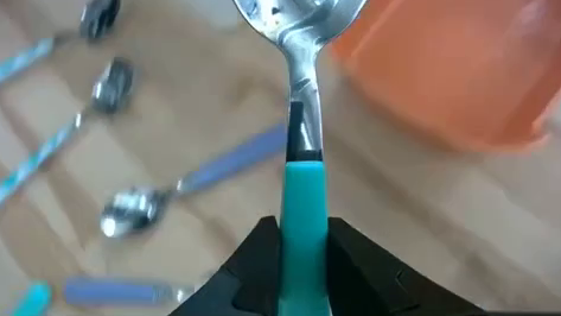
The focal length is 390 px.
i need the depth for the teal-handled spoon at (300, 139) The teal-handled spoon at (300, 139) appears at a camera distance of 9.7 centimeters.
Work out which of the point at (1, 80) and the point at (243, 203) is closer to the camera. In this photo, of the point at (1, 80) and the point at (243, 203), the one closer to the camera is the point at (243, 203).
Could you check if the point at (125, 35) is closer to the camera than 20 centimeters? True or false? false
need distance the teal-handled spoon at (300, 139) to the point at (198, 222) Straight-line distance, the teal-handled spoon at (300, 139) to the point at (198, 222): 21.6 centimeters.
